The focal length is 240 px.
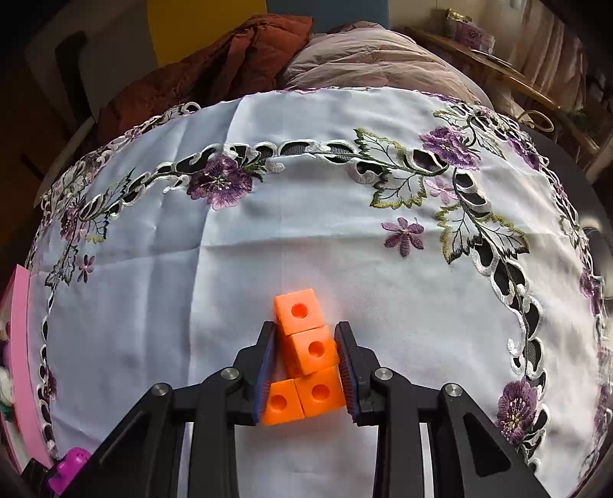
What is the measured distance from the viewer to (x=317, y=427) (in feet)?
0.33

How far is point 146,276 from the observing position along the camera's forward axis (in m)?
0.14

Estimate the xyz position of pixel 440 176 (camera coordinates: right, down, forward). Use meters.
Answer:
(0.109, -0.074, 0.157)

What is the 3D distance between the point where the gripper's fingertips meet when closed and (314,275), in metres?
0.03

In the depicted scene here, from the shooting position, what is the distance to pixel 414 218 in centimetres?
14.3

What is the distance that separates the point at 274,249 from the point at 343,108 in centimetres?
17.2

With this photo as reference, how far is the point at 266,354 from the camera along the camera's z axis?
90 mm

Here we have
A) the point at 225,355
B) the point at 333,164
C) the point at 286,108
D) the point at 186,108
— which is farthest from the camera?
the point at 186,108

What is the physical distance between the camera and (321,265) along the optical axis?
136mm

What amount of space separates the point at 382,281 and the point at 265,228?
0.08 meters

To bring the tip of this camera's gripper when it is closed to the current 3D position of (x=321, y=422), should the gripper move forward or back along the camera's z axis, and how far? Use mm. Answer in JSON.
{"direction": "back", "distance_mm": 28}

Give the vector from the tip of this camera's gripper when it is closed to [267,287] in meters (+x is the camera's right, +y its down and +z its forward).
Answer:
(-0.022, -0.026, 0.003)

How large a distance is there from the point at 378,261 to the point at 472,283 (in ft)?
0.22

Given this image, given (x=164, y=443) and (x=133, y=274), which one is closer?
(x=164, y=443)

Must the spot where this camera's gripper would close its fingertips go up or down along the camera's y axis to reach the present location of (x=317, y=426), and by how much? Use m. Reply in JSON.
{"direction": "down", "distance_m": 0.044}

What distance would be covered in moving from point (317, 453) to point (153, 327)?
122 millimetres

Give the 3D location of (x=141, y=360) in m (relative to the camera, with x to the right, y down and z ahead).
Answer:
(-0.104, 0.059, 0.116)

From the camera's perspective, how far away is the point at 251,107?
20.8cm

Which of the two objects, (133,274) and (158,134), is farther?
(158,134)

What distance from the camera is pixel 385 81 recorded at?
0.865ft

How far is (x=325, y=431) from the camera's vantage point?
99 millimetres

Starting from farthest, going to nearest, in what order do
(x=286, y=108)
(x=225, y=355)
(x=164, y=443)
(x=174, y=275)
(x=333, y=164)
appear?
(x=286, y=108) → (x=333, y=164) → (x=174, y=275) → (x=225, y=355) → (x=164, y=443)

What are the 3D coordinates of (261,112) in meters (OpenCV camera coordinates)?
(-0.045, -0.162, 0.204)

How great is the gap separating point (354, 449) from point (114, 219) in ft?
0.84

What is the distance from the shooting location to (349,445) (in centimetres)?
9.4

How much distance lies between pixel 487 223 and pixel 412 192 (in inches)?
2.61

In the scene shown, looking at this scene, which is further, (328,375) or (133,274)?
(133,274)
